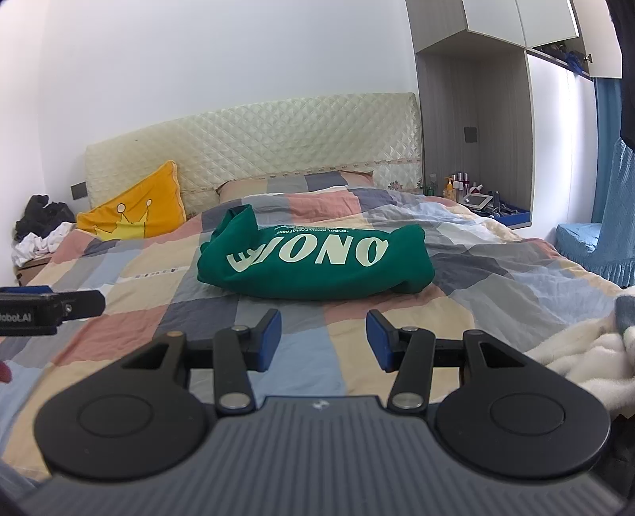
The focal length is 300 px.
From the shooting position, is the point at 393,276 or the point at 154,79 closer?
the point at 393,276

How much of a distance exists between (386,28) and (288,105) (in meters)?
0.711

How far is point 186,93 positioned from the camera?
1213mm

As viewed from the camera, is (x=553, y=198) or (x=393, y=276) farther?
(x=553, y=198)

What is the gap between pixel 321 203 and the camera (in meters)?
1.027

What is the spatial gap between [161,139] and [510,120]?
1.718m

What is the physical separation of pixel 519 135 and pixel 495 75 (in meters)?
0.350

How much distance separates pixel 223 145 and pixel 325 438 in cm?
139.3

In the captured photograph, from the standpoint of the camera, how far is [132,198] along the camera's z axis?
1.135 metres

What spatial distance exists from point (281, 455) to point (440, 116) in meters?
1.652

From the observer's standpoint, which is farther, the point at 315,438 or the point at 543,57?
the point at 543,57

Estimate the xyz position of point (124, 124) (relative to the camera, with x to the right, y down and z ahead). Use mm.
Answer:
(-1050, -647, 1208)

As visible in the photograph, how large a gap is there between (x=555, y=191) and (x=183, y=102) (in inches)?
76.64

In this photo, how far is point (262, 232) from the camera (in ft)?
2.354

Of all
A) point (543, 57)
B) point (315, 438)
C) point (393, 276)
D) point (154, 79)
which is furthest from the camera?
point (154, 79)

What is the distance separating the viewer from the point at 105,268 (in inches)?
31.13

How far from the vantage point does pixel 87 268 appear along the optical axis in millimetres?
803

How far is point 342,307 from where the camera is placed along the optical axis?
1.753 feet

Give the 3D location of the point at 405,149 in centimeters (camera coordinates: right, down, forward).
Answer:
(41.2, -48.6, 137.9)

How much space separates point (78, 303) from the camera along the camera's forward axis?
6.00 inches

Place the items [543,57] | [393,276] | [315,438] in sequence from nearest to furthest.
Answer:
[315,438], [393,276], [543,57]

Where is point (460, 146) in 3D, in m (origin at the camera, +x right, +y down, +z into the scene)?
(0.765, -0.559, 1.453)

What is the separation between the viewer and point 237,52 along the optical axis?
1187mm
